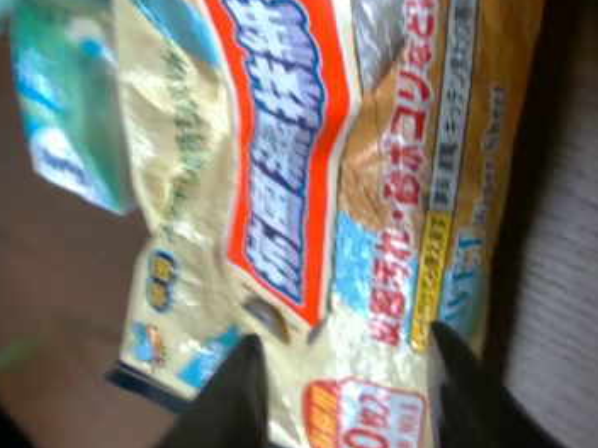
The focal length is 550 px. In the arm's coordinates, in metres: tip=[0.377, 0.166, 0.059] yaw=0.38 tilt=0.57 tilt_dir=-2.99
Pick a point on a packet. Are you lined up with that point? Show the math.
Packet: pixel (327, 26)
Going straight down, the gripper lands at: (400, 305)
Error right in the picture ≈ -0.015 m
Error up in the picture ≈ 0.058 m
Picture right, in the arm's axes = (cos(yaw), sin(yaw)) = (cos(0.38), sin(0.38)) = (0.929, 0.371)
Picture up, in the arm's axes = (-sin(yaw), cos(yaw)) = (-0.371, 0.929)
Move = error right * picture right + error up * picture up = -0.015 * (0.929, 0.371) + 0.058 * (-0.371, 0.929) = (-0.035, 0.048) m
New position = tip + move = (0.377, 0.166) + (-0.035, 0.048) = (0.342, 0.214) m
Length of the move = sqrt((-0.035)^2 + 0.048^2) = 0.059 m
Lined up (within 0.02 m)? 0.059 >= 0.02, so no
